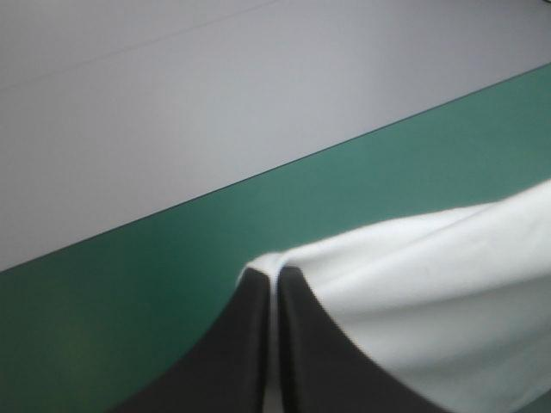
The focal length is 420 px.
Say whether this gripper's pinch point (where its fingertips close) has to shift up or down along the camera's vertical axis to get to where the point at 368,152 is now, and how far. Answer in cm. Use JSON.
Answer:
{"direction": "up", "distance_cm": 7.7}

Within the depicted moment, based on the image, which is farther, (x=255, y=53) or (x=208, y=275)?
(x=255, y=53)

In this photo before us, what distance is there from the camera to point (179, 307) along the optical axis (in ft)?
1.577

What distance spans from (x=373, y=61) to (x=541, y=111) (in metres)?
0.255

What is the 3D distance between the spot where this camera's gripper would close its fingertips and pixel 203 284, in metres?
0.392

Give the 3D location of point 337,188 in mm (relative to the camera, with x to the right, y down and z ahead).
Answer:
(85, 5, 555)

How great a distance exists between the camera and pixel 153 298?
0.491 meters

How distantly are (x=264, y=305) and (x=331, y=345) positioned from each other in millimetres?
23

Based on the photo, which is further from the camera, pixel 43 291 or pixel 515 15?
pixel 515 15

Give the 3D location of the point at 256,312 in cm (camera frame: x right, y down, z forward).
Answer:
(-0.3, 2.7, 9.0)

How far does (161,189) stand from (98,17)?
0.484 m

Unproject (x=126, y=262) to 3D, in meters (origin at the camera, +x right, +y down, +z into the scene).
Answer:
(-0.178, 0.095, 0.523)

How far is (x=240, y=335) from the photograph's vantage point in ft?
0.266

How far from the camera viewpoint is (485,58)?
683 millimetres

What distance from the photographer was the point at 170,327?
46.9cm

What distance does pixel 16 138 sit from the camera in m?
0.670

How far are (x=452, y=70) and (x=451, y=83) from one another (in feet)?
0.110

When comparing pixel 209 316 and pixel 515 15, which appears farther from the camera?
pixel 515 15

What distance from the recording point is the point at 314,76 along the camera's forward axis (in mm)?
699

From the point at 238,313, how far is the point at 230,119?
58.2 centimetres

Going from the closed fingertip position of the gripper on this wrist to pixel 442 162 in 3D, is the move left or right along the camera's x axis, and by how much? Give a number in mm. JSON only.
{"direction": "right", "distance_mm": 224}

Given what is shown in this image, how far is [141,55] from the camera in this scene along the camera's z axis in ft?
2.547

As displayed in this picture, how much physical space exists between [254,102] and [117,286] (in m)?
0.339

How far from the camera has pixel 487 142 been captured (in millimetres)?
577

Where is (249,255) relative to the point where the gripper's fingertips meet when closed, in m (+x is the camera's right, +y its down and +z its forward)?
(-0.029, 0.052, 0.390)
